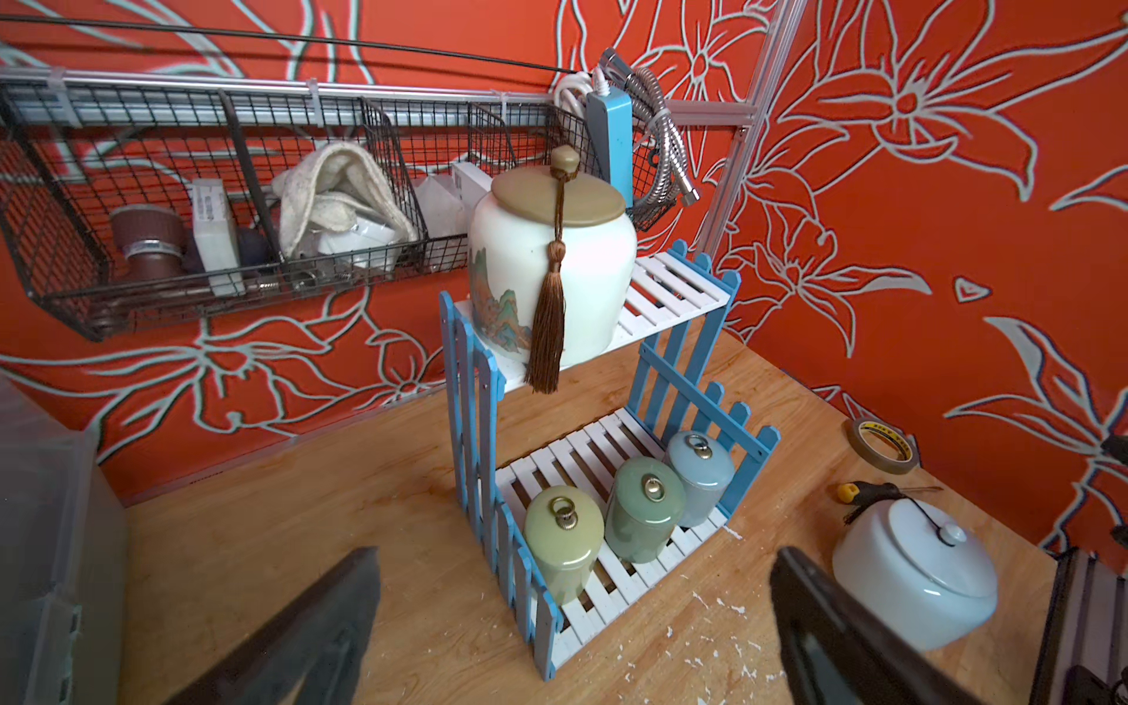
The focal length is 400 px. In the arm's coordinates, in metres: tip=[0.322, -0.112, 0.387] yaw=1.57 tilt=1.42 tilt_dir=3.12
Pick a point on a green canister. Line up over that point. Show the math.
Green canister: pixel (648, 497)
Going straight down, the gripper lands: below the image
Offset right in the image ≈ 0.115 m
Offset up in the image ≈ 0.200 m
Image right, in the arm's axes = (cos(yaw), sin(yaw)) = (cos(1.57), sin(1.57)) = (0.001, 1.000)
Image up, in the arm's axes = (-sin(yaw), cos(yaw)) = (-1.000, 0.001)
Move = offset right × image right + offset up × image up = 0.115 × (0.001, 1.000) + 0.200 × (-1.000, 0.001) = (-0.200, 0.115) m
New position = tip + move = (0.322, -0.112) + (-0.200, 0.115) = (0.122, 0.003) m
Length of the move = √((-0.200)² + 0.115²) = 0.231 m
Lined up to begin with (within 0.02 m)? 0.231 ≥ 0.02, so no
